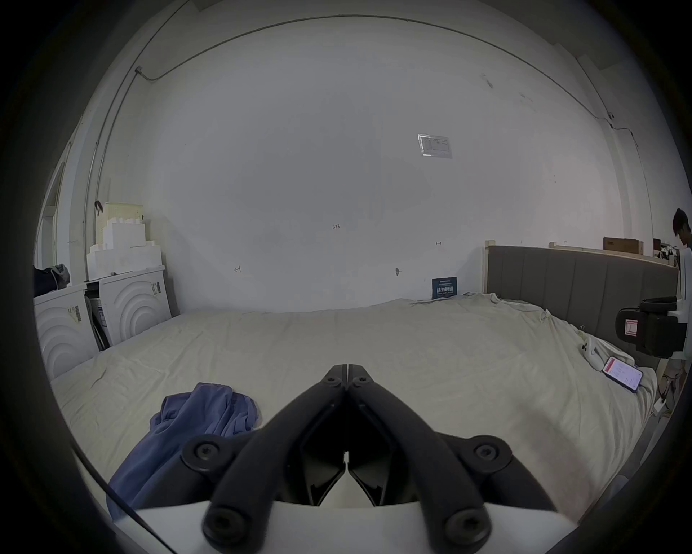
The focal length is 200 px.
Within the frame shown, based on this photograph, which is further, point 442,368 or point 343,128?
point 343,128

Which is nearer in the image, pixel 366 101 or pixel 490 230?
pixel 366 101

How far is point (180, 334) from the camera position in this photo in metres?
0.743

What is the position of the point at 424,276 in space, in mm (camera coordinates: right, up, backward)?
(472, 9, -1182)

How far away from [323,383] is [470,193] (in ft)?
4.690

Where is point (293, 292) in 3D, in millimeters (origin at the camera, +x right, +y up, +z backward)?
(-316, -90, -1192)

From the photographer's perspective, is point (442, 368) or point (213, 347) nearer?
point (442, 368)

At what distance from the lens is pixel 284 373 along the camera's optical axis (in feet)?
1.698

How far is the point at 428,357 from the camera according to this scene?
21.47 inches

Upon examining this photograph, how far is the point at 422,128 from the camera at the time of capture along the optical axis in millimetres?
1033

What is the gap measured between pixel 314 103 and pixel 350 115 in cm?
26.1

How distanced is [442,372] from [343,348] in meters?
0.326

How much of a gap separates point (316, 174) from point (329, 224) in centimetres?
31.3

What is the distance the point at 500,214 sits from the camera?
1.118m

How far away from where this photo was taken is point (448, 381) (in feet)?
1.392

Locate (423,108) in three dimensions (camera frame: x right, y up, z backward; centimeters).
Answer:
(51.6, 113.9, -100.4)

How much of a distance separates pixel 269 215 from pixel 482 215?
135.5 cm

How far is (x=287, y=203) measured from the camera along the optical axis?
1115 mm

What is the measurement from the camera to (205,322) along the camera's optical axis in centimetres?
93.4

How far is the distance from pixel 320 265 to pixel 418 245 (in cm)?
59.0

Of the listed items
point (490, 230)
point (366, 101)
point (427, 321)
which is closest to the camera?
point (427, 321)

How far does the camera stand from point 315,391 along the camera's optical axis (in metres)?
0.081

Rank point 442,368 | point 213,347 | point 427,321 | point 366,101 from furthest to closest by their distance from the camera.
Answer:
point 366,101 > point 427,321 > point 213,347 > point 442,368
